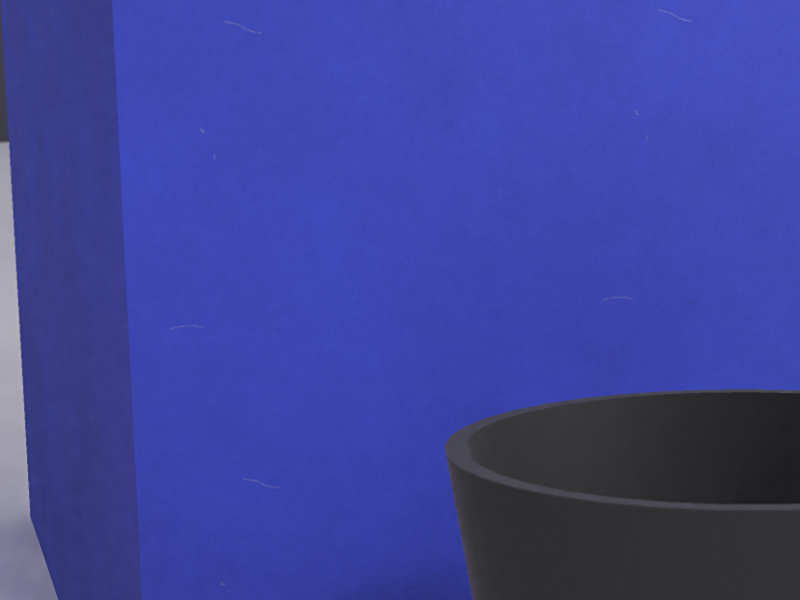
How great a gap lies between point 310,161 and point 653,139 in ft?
0.208

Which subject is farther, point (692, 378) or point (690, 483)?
point (692, 378)

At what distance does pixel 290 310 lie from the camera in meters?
0.331

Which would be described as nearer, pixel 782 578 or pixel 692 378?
pixel 782 578

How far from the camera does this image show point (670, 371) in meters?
0.350

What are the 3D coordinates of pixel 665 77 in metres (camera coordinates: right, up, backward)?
(0.048, 0.040, -0.344)

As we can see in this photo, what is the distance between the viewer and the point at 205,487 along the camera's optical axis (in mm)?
330

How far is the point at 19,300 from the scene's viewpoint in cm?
60.7

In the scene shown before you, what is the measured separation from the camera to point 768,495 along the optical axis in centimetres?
32.2

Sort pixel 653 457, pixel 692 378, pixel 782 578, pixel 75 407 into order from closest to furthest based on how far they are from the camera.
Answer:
1. pixel 782 578
2. pixel 653 457
3. pixel 692 378
4. pixel 75 407

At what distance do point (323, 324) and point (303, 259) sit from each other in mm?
12

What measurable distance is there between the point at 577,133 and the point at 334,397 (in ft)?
0.210

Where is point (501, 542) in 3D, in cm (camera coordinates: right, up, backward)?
(1.4, -3.4, -26.4)

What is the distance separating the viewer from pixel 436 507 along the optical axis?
34.2 centimetres

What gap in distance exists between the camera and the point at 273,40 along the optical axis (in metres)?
0.324

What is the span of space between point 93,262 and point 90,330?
0.020 metres

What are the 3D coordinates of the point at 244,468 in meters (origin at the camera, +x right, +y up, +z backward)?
(-0.027, -0.029, -0.332)

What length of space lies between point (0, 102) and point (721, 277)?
3.731 meters

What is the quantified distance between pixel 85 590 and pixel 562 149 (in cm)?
16.9

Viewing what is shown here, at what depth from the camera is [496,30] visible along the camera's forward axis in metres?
0.334

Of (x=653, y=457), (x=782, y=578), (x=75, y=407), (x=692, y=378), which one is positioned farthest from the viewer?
(x=75, y=407)

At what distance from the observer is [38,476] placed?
0.572 meters

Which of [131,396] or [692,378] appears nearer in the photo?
[131,396]
